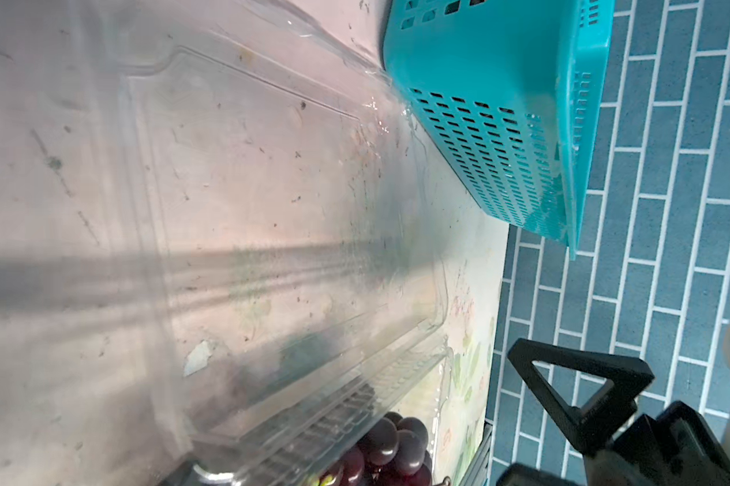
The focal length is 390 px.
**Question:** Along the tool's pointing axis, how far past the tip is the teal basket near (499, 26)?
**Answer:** The forward distance from the fingertips along the gripper's pointing direction to the teal basket near (499, 26) is 4.8 inches.

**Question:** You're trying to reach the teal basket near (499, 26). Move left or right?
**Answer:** Relative to the end effector, the teal basket near (499, 26) falls on the right.

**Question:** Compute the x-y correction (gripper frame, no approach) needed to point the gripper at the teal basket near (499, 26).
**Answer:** To line the gripper up with the teal basket near (499, 26) in its own frame, it should move 1.7 inches right and 3.5 inches up.

